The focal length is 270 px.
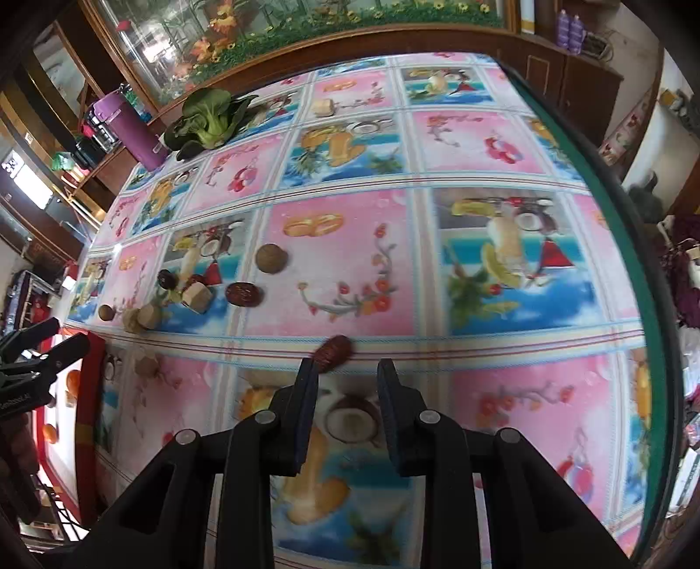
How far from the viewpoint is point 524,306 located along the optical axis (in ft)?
0.499

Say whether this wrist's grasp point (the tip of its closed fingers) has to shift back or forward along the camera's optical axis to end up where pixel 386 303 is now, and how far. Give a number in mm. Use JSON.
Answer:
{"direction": "forward", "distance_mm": 48}

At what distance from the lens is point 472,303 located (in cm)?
16.3

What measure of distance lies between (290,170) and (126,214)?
0.372 metres

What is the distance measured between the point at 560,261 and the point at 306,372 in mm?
194

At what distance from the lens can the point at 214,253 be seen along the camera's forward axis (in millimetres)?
238

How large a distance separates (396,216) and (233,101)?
0.350 meters

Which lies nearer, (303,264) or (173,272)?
(303,264)

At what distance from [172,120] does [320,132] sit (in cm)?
135.0

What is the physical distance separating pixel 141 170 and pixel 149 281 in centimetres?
39.9

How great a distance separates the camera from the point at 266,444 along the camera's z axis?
0.226 feet

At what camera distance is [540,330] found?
0.469 feet

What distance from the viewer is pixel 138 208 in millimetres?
353

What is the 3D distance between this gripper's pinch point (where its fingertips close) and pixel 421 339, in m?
0.056

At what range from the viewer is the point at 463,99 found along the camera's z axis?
0.878 ft

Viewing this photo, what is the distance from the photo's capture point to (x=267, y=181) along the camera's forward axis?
10.40 inches

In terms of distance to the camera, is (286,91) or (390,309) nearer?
(390,309)

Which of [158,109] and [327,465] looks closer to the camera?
[327,465]

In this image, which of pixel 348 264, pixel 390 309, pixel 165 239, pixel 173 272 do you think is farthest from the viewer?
pixel 165 239

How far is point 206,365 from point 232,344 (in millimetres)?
30

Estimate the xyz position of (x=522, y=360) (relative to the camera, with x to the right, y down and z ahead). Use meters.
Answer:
(0.109, 0.040, 0.139)

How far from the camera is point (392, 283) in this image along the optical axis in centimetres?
18.2

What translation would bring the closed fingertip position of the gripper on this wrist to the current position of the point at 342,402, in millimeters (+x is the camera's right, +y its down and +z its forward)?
(-4, 29, 27)

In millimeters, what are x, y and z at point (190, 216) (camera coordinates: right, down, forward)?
(-191, -97, 280)

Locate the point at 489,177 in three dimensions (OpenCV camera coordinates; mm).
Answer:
(128, -107, 202)

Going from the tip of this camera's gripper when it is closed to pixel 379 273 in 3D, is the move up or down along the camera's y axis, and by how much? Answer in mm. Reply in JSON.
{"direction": "up", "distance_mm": 52}

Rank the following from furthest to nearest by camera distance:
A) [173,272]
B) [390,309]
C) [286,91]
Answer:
1. [286,91]
2. [173,272]
3. [390,309]
